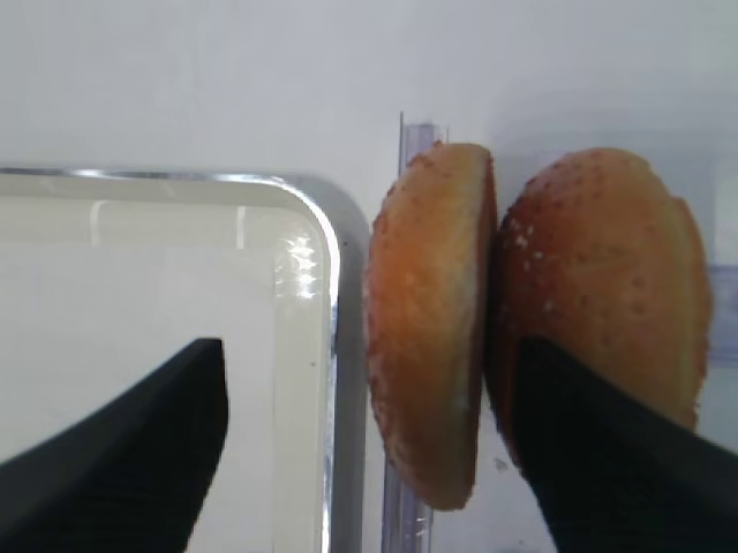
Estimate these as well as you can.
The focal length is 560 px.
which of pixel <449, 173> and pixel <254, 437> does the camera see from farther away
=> pixel <254, 437>
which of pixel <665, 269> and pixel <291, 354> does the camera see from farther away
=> pixel <291, 354>
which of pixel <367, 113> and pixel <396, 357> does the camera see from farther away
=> pixel <367, 113>
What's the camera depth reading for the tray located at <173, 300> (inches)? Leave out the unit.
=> 8.9
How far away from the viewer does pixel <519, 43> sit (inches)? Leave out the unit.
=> 8.0
